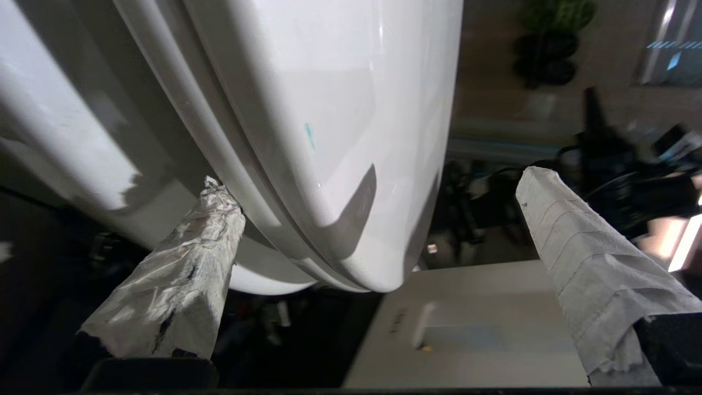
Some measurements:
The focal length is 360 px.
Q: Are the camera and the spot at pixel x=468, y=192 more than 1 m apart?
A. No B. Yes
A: A
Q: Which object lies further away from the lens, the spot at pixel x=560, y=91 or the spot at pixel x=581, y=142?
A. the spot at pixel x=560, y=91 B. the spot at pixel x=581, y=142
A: A
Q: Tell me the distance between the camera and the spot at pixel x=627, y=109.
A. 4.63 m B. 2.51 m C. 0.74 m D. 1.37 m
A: D
